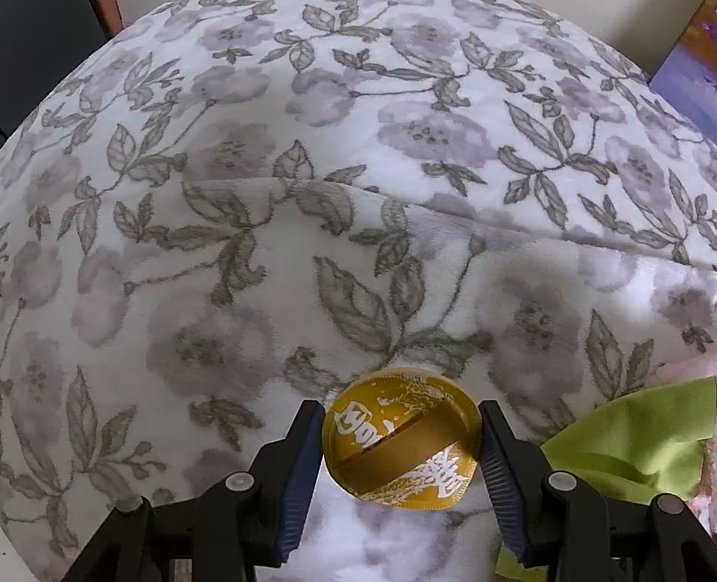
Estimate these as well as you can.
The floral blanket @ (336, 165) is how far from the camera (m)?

0.217 meters

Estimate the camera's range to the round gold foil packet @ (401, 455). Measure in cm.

10.3 centimeters

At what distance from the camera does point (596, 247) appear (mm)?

188 millimeters

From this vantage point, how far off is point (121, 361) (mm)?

176 millimeters

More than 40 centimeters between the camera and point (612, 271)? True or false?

False

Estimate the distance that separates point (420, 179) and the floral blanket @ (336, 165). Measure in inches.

2.0 inches

